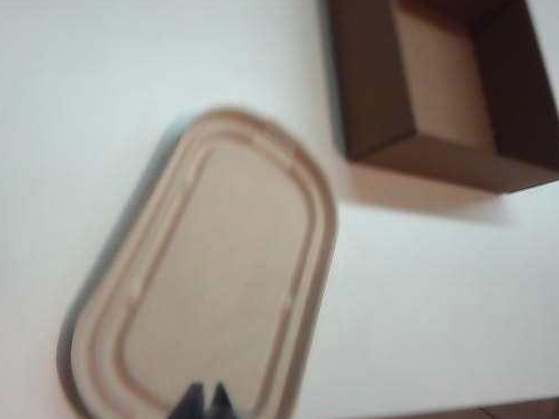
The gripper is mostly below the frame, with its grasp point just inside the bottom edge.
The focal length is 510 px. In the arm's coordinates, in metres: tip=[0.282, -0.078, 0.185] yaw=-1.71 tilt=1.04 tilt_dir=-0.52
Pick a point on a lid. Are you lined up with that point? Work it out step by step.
Lid: at (214, 288)
Where the gripper would land if lowered vertically: (27, 413)
Offset right in the picture ≈ 0.081 m
Offset up in the picture ≈ 0.065 m
Picture right, in the arm's axes = (cos(yaw), sin(yaw)) = (cos(-1.71), sin(-1.71)) = (-0.139, -0.990)
Picture up, in the arm's axes = (-sin(yaw), cos(yaw)) = (0.990, -0.139)
Move = offset right * picture right + offset up * picture up = 0.081 * (-0.139, -0.990) + 0.065 * (0.990, -0.139) = (0.053, -0.089) m
New position = tip + move = (0.282, -0.078) + (0.053, -0.089) = (0.335, -0.167) m
Distance to move = sqrt(0.053^2 + (-0.089)^2) = 0.104 m
Lined up (within 0.02 m)? 0.104 >= 0.02, so no
